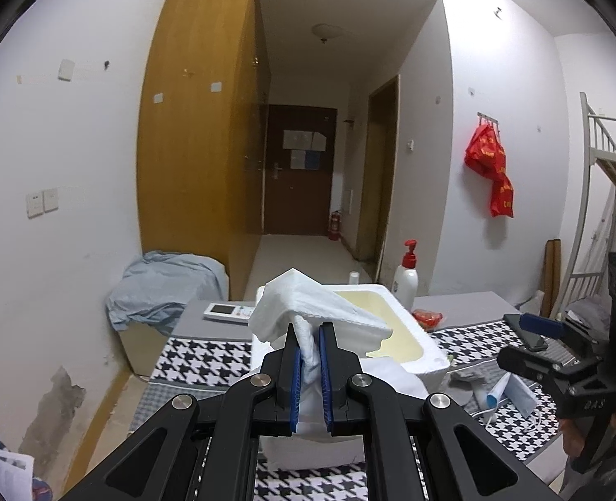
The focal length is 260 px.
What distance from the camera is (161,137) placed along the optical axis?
1.19 meters

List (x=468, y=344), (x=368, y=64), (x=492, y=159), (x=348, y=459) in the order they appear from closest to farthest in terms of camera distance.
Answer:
1. (x=348, y=459)
2. (x=468, y=344)
3. (x=492, y=159)
4. (x=368, y=64)

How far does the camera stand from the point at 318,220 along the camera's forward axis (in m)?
4.08

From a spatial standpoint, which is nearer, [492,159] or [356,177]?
[492,159]

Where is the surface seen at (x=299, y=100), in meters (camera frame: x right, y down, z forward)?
(-0.140, -2.334, 3.459)

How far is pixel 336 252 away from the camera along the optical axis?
339.4 centimetres

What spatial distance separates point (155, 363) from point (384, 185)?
2.54m

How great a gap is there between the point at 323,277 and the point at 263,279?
613 millimetres

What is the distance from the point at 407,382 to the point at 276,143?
3.96 meters

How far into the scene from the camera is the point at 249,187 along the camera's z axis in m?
2.28

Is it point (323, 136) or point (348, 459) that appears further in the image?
point (323, 136)

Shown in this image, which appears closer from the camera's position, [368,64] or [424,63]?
[424,63]

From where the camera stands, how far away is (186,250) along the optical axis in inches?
55.91

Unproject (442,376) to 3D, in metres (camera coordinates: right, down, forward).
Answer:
(0.123, 0.113, 0.187)

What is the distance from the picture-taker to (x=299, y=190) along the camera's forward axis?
12.831ft

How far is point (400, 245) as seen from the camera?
6.525 ft

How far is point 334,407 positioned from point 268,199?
156.85 inches

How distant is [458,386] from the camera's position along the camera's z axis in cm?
33.1

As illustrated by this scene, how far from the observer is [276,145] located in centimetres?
365.5

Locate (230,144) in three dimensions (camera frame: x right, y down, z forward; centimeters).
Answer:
(-43.7, -60.0, 130.8)

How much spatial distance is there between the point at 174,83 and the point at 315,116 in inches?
111.98

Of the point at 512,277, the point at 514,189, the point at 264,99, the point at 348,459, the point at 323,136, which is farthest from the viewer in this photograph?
the point at 323,136

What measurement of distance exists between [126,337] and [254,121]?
2.11 metres
